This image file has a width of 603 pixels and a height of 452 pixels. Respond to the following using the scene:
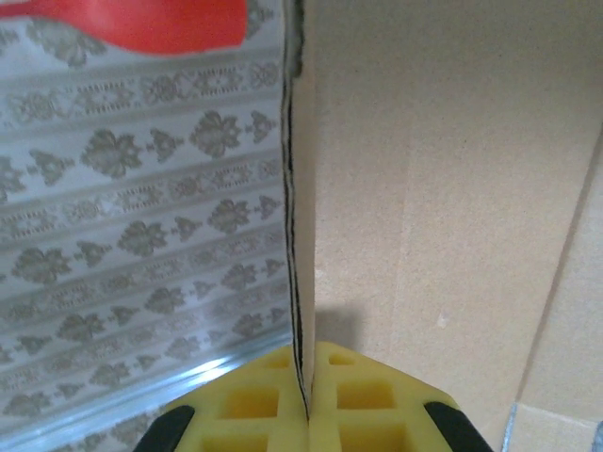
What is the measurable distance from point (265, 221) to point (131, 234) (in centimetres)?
21.0

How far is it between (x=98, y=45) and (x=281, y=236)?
393 mm

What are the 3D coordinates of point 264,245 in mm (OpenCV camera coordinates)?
(-72, 35, 660)

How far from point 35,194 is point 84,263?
0.408 feet

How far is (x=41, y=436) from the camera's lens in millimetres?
668

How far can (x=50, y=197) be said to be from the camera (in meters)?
0.459

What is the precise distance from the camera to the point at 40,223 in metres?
0.473

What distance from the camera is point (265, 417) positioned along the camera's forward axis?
74 millimetres

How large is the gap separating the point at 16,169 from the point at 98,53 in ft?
0.553

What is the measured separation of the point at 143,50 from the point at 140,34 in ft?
0.044

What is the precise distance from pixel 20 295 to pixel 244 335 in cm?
40.9

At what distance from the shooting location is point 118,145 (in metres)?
0.459

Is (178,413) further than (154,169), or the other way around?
(154,169)

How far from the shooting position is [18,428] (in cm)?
65.8

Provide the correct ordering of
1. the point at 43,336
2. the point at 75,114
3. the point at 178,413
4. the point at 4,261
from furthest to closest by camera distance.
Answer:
the point at 43,336
the point at 4,261
the point at 75,114
the point at 178,413

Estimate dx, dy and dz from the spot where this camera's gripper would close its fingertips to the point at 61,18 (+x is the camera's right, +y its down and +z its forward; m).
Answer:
(-0.148, -0.161, 0.127)

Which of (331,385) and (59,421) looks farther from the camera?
(59,421)

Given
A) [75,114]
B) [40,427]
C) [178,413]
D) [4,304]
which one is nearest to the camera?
[178,413]

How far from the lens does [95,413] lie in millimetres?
695

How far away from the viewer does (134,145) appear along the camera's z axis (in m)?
0.467

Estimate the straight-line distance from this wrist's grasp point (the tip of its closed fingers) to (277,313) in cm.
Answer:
71.4

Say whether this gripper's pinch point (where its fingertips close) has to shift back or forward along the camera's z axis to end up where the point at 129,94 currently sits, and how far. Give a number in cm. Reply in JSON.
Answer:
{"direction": "forward", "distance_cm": 33.8}

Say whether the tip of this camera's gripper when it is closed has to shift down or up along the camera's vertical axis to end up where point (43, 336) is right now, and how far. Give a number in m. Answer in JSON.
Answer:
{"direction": "down", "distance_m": 0.139}

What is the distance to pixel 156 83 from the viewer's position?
0.437 m

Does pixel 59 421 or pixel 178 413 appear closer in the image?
pixel 178 413

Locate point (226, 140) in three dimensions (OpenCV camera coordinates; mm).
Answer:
(-109, -119, 517)

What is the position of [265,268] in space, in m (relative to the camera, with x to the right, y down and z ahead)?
(-0.074, 0.082, 0.697)
